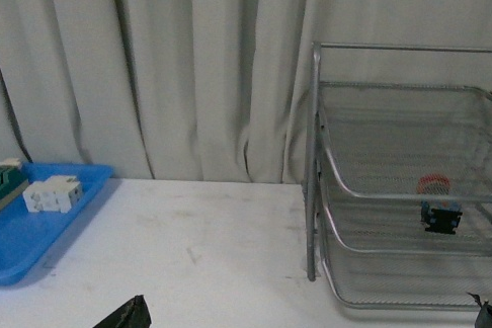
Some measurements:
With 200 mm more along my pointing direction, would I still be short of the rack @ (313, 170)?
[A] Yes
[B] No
[A] Yes
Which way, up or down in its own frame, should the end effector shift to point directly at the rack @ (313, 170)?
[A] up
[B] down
[B] down
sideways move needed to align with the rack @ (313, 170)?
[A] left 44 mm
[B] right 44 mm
[B] right 44 mm
